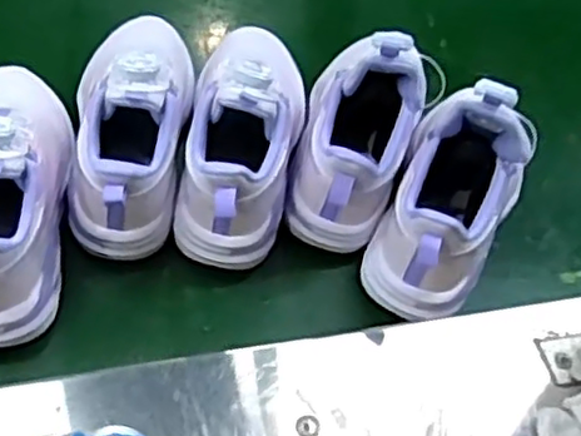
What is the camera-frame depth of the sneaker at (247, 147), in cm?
60.5
